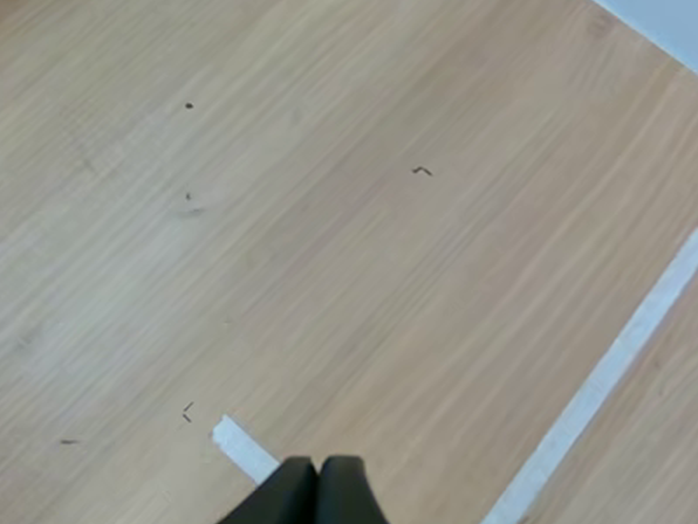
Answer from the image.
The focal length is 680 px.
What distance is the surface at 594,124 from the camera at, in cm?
34 centimeters or so.
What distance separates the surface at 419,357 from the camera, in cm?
Estimated at 30 centimeters.
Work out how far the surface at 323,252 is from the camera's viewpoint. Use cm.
It's 32 centimeters away.
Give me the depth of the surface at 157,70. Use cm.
The depth is 35 centimeters.
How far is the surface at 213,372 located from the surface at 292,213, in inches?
About 3 inches apart.
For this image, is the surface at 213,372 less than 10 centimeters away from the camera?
No.
